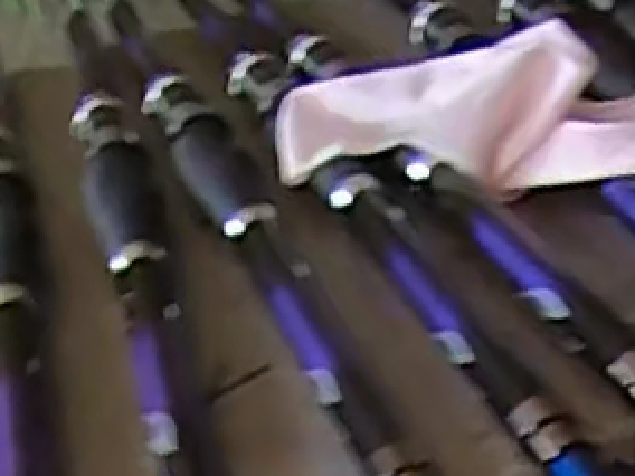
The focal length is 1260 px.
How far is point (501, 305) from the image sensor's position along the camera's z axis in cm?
45.5

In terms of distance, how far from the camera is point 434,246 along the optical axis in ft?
1.619

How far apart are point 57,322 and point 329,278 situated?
4.27 inches

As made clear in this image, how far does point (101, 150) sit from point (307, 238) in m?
0.126

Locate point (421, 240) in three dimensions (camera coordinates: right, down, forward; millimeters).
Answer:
(41, 1, 490)

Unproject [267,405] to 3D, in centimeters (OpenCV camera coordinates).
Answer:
(-1.7, 5.6, 42.0)

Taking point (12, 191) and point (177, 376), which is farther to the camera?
point (12, 191)

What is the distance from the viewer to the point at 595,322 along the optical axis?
0.412 metres

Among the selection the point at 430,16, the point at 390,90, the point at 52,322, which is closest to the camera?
the point at 52,322

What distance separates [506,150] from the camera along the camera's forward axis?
529 mm

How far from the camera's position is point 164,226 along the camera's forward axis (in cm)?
52.8

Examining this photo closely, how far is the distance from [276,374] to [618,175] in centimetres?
16.7

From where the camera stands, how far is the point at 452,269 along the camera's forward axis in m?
0.483

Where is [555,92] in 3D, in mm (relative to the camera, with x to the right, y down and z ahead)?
(96, -59, 505)

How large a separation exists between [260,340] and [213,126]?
0.183 m

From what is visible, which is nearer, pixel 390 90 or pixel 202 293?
pixel 202 293

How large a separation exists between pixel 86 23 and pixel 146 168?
24.8 centimetres

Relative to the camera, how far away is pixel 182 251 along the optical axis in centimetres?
50.9

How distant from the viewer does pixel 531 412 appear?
0.371m

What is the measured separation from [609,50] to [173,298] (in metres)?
0.253

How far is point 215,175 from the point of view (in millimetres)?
557

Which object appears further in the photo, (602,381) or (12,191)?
(12,191)

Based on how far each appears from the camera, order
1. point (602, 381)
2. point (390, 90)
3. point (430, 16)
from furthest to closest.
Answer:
point (430, 16), point (390, 90), point (602, 381)
